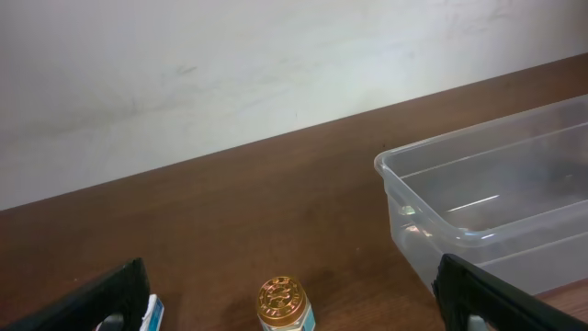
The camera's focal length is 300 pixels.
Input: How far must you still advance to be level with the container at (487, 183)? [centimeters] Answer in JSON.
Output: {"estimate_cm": 22.5}
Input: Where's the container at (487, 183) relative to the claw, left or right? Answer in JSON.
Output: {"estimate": "right"}
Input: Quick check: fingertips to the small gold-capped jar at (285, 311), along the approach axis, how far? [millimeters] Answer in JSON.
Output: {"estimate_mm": 77}
